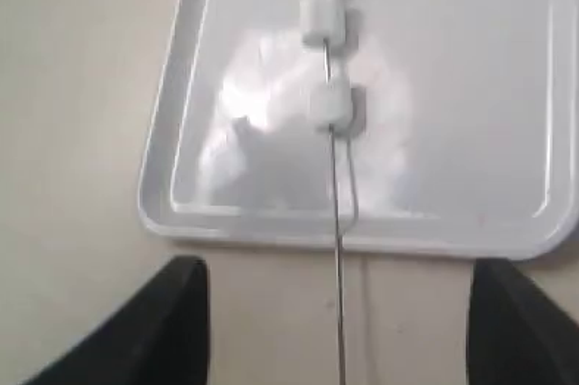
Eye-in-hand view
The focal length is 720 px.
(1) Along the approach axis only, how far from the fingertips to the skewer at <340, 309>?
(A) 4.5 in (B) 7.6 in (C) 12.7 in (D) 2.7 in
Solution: B
